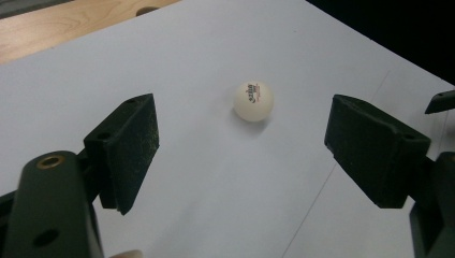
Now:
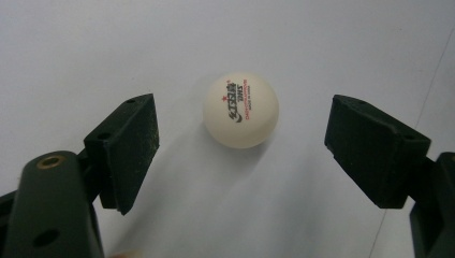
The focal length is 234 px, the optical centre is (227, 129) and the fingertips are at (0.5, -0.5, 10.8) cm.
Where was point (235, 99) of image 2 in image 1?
[252, 91]
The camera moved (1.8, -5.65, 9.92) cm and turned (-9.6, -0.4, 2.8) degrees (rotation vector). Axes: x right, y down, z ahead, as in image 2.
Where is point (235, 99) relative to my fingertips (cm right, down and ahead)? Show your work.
Same point in image 1: (252, 91)
Lens distortion: small
With the camera's turn undone = (252, 91) rotated by (9.6, 0.4, -2.8) degrees = (252, 48)
Parallax in y = 48 - 99 = -51 px
Pixels from centre = 48 - 129 = -81 px
Depth = (focal length * move down - pixels from centre * move ahead) / parallax = (234 * (-5.65) - (-81) * 9.92) / (-51) = (-1322.1 - (-803.52)) / (-51) = -518.58 / (-51) = 10.2 cm
Right of the camera = (x - centre x) * depth / focal length = (235 - 227) * 10.2 / 234 = 0.3 cm
Down from the camera = (y - centre y) * depth / focal length = (99 - 129) * 10.2 / 234 = -1.3 cm
From the fingertips = (right, down, depth) - fingertips = (0.3, -1.3, 10.2) - (0.5, -0.5, 10.8) = (-0.2, -0.8, -0.6) cm
Would closing now pinch that exact spot? yes
